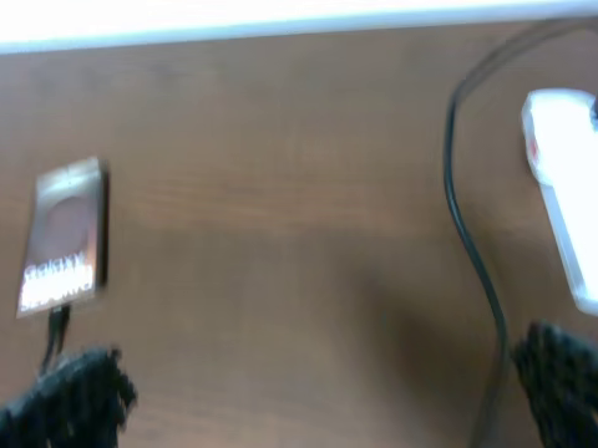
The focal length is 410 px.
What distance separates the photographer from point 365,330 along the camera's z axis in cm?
30.2

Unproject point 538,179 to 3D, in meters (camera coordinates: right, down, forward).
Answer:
(0.211, -0.039, 0.351)

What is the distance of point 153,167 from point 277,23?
284 mm

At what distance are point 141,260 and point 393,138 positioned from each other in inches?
10.70

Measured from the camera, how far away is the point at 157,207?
40.4 cm

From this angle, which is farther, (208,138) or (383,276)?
(208,138)

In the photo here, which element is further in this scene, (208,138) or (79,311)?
(208,138)

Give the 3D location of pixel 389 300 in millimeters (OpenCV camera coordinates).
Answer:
(70, 59, 313)

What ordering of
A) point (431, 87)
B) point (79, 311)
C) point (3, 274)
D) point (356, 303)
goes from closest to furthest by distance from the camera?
1. point (356, 303)
2. point (79, 311)
3. point (3, 274)
4. point (431, 87)

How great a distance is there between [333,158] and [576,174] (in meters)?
0.209

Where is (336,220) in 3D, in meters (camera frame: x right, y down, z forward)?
(0.034, -0.003, 0.363)

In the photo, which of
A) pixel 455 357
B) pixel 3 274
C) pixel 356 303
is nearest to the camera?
pixel 455 357

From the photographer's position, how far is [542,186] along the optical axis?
0.345 metres

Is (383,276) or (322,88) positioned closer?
(383,276)

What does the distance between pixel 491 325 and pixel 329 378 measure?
0.123 metres

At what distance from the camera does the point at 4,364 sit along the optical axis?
0.330 meters

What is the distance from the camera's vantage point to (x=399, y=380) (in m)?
0.279

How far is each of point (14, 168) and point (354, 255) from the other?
1.353ft

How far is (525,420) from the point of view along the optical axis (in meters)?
0.253

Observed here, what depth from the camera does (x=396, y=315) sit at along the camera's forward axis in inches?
12.03

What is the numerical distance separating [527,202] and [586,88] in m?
0.172

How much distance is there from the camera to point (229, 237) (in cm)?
37.0

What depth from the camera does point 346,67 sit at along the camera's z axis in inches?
19.28
